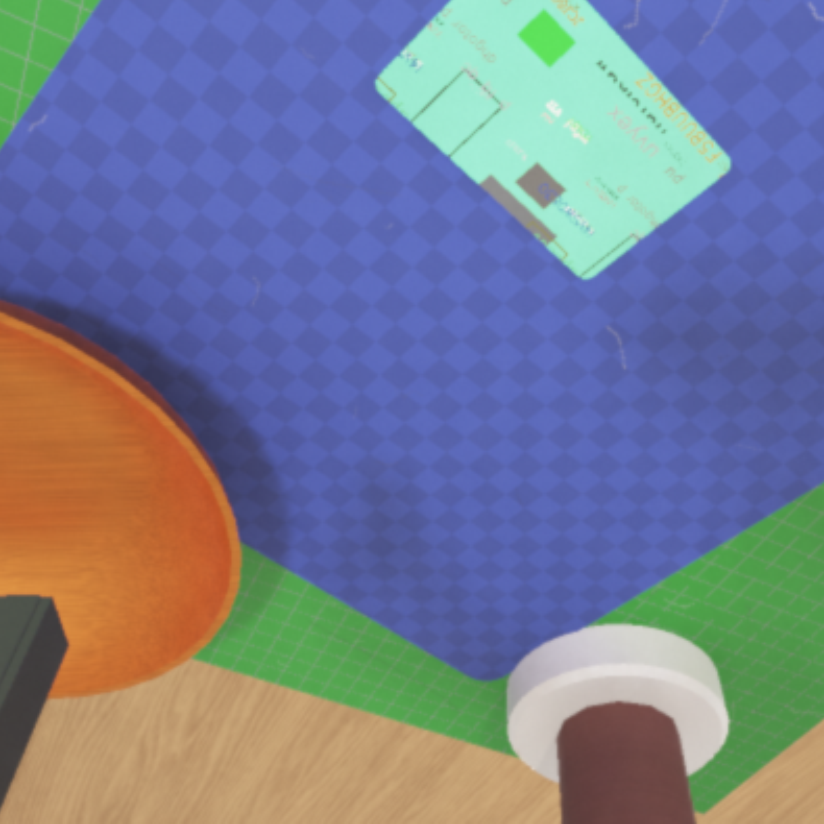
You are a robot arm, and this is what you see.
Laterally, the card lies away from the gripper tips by 2.8 centimeters right.
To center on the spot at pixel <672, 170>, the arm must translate right.
